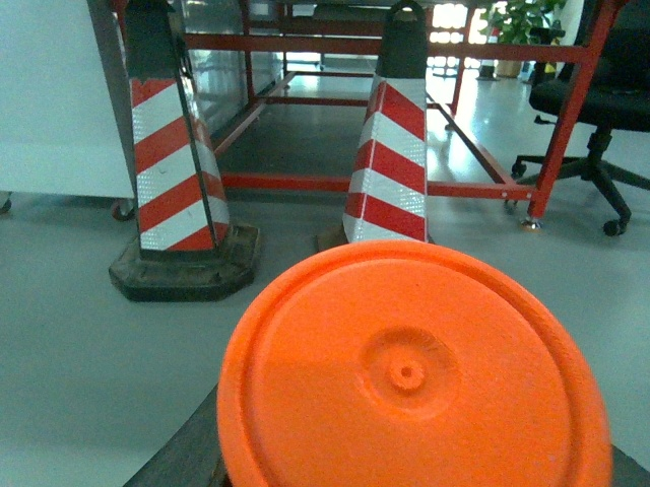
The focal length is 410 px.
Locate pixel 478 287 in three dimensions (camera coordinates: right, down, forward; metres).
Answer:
(0.024, 0.006, 0.068)

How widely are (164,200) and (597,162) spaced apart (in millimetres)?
1520

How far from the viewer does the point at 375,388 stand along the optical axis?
0.068 meters

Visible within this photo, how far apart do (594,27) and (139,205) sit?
1253 mm

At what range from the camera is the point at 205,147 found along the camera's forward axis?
99.7 cm

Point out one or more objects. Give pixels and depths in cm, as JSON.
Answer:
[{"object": "capacitor", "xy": [411, 370], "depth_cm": 6.8}]

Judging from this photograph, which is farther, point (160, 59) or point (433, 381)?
point (160, 59)

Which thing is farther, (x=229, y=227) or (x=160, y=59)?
(x=229, y=227)

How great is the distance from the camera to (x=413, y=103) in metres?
0.924

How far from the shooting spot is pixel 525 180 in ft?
5.035

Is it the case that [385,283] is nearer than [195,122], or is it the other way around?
[385,283]

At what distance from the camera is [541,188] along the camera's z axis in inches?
52.27

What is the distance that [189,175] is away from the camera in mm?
944

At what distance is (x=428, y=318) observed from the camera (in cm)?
6.8

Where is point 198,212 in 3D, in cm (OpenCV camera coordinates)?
(-32.4, -9.7, 98.5)

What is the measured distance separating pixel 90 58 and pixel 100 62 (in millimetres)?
23

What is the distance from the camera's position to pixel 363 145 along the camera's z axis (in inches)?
39.88
